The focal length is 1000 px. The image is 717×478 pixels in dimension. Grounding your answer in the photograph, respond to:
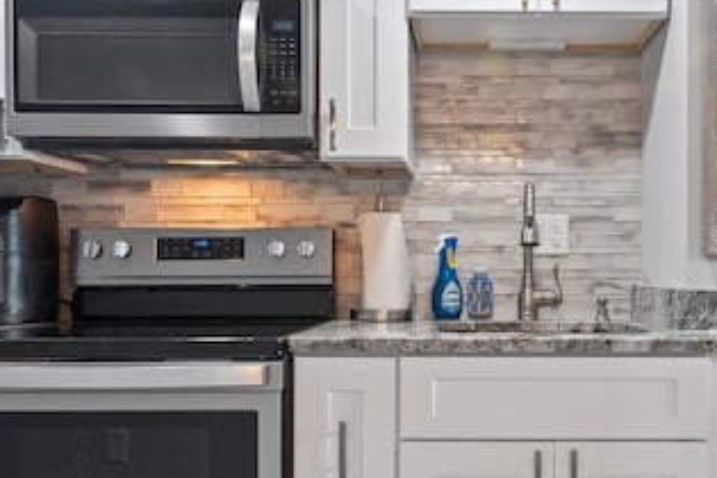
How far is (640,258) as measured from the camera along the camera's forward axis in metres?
2.86

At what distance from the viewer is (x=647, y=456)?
2140 millimetres

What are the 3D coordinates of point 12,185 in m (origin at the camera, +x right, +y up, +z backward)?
(-1.01, 0.15, -3.11)

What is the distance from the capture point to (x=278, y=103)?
2.51m

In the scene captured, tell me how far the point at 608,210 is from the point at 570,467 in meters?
0.98

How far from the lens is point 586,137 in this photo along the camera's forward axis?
2908 mm

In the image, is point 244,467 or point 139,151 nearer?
point 244,467

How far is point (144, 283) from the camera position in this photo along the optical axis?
9.59 ft

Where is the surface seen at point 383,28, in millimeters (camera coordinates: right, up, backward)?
(69, 542, -2617)

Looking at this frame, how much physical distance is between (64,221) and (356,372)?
4.09 ft

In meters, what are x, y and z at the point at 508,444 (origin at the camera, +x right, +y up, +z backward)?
(0.33, -0.46, -2.17)

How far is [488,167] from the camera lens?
294 cm

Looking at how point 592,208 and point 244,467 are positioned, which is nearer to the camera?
point 244,467

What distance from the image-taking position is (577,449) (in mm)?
2154

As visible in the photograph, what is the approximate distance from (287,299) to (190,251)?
31 centimetres

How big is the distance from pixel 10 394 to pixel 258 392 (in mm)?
530

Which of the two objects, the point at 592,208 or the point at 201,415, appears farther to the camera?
the point at 592,208

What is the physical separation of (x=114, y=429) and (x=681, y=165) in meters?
1.47

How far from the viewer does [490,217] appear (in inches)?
115

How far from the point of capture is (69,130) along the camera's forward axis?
2.56 meters

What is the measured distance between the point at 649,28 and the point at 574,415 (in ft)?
3.74
